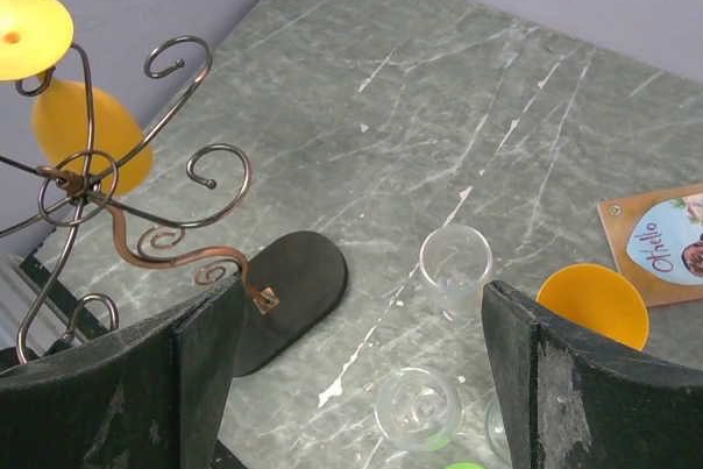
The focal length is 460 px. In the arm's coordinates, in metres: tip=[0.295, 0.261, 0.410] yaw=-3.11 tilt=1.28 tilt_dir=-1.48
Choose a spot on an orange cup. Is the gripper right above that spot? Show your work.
Orange cup: at (588, 293)
Where the gripper would land: (451, 380)
Error right in the image ≈ 0.127 m
Error up in the image ≈ 0.058 m
Image right, in the arm's axes = (cos(yaw), sin(yaw)) = (cos(-3.11), sin(-3.11)) = (-1.000, -0.032)
Image up, in the arm's axes = (-sin(yaw), cos(yaw)) = (0.032, -1.000)
Move = error right × image right + error up × image up = 0.127 × (-1.000, -0.032) + 0.058 × (0.032, -1.000) = (-0.125, -0.062) m
Target = tip + move = (0.295, 0.261) + (-0.125, -0.062) = (0.170, 0.199) m
Length of the move = √((-0.125)² + (-0.062)²) = 0.140 m
Lined up (within 0.02 m)? 0.140 ≥ 0.02, so no
